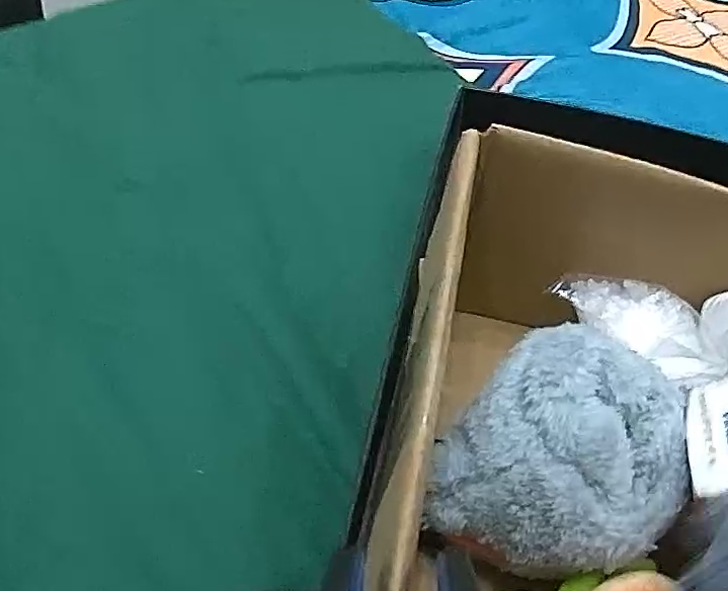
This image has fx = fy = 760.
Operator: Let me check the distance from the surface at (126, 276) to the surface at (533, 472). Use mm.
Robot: Around 235 millimeters.
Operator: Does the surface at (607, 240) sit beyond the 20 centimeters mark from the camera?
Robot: Yes.
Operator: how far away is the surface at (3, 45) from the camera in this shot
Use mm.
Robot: Around 509 millimeters.
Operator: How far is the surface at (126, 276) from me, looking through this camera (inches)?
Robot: Around 14.4 inches.
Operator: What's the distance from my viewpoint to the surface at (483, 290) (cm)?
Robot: Around 31.9 centimeters.
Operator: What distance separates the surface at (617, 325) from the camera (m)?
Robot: Around 0.276 meters.
